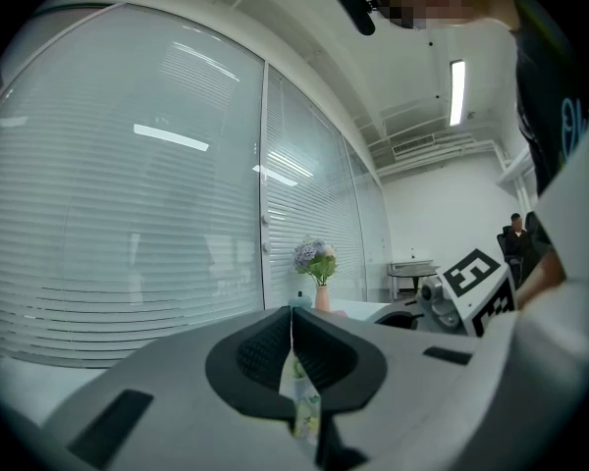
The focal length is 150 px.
Estimate the distance from the camera to the point at (357, 145). Report lengths in inches. Just the number.
80.5
Estimate the distance from the camera to the point at (171, 271). Report lengths in inches. Just the number.
11.1
Estimate the distance from the camera to the point at (225, 296). Report lengths in inches. Just the number.
14.6
Estimate the distance from the camera to the point at (280, 161). Report lengths in inches. Just the number.
24.0
